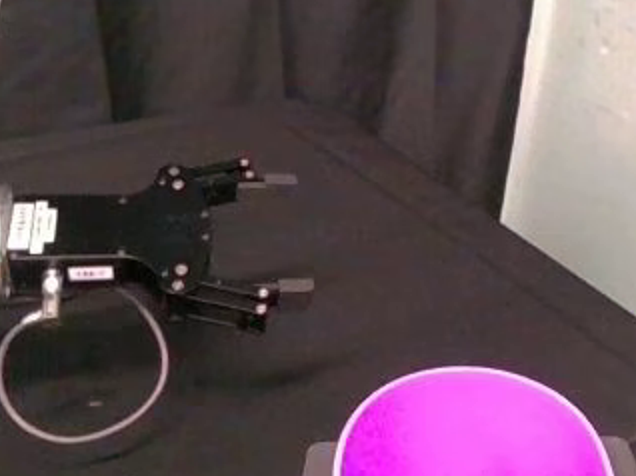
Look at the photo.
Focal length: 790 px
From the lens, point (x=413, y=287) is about 23.3 inches away.
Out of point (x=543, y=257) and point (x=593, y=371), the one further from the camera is point (x=543, y=257).
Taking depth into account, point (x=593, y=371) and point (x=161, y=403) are 10.7 inches apart.
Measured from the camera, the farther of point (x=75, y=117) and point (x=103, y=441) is point (x=75, y=117).
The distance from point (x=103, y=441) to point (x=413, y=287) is 9.6 inches.
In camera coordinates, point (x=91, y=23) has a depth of 31.2 inches.
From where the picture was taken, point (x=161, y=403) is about 19.0 inches away.
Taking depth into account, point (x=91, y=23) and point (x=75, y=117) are 3.9 inches apart.
